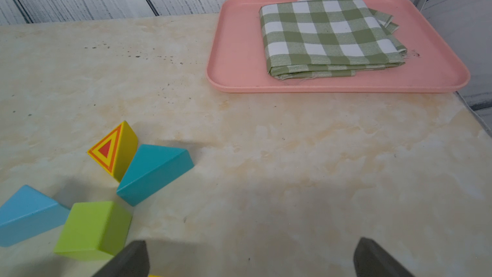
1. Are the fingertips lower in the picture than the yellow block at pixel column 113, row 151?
yes
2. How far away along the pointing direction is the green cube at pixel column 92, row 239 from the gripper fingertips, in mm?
around 29 mm
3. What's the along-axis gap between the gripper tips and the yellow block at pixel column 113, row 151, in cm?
around 8.5 cm
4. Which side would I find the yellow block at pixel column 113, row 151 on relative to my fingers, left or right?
left
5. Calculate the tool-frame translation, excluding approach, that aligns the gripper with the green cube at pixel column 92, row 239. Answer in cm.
10.3 cm left, then 3.7 cm down
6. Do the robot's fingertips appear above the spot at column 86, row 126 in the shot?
no
